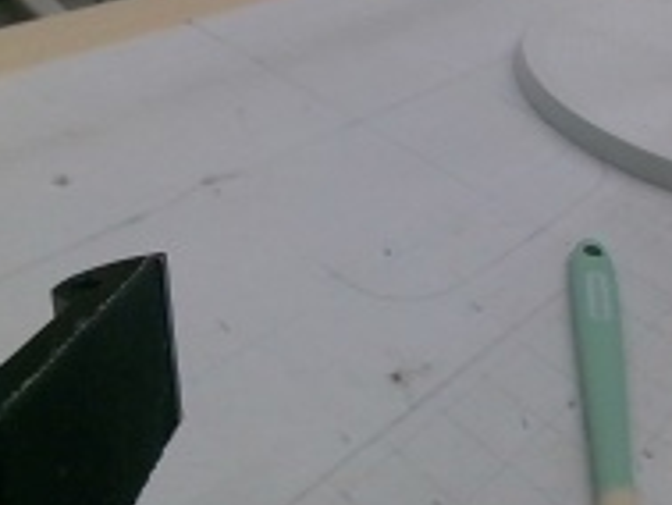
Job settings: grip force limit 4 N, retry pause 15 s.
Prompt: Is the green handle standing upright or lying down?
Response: The green handle is lying down on the surface.

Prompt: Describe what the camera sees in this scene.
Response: A whitish work surface with faint lines, scuffs and small dark specks fills most of the view. A green handle with a hole near its end lies at the right, and part of a pale round object with a grey rim shows at the top right. A dark gripper finger reaches in from the lower left.

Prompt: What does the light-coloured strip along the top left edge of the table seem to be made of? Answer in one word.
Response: Wood

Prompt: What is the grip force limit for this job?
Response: The grip force limit is 4 N.

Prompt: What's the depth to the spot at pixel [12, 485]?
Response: The depth is 2.6 inches.

